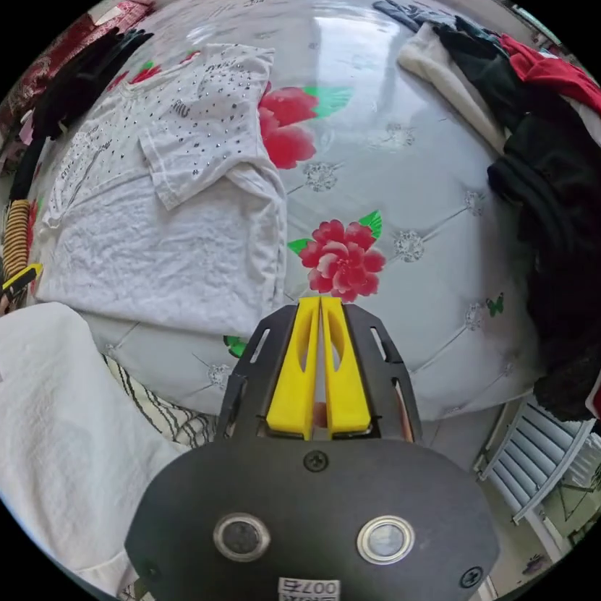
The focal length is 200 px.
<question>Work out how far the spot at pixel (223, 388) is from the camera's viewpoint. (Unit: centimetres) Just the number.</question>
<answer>23.0</answer>
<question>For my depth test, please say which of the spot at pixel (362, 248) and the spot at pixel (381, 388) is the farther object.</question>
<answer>spot at pixel (362, 248)</answer>
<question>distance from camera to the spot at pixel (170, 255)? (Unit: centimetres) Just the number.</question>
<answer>21.5</answer>
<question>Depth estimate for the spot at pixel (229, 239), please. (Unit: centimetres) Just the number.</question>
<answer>21.1</answer>
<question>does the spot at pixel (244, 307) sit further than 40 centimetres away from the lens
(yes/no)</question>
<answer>No.</answer>
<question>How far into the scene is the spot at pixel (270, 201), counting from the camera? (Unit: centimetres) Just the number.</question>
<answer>19.9</answer>
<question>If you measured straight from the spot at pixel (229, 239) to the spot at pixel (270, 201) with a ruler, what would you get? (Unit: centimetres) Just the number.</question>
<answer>6.1</answer>
